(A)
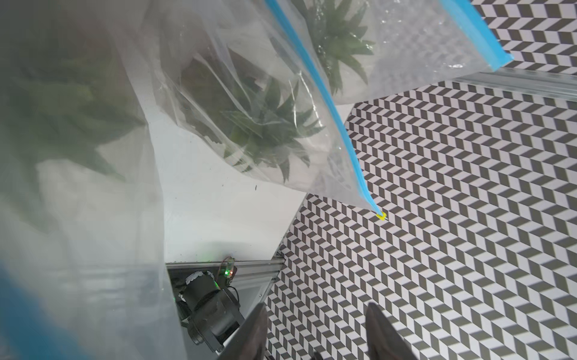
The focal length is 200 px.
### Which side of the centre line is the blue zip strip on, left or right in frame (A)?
right

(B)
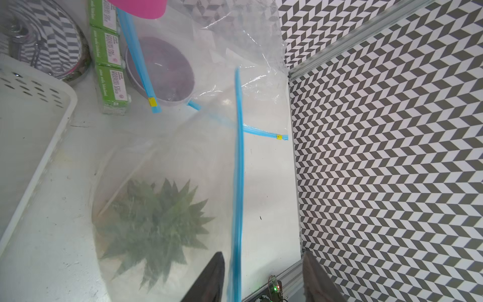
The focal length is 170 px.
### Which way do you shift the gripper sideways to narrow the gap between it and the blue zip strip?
left

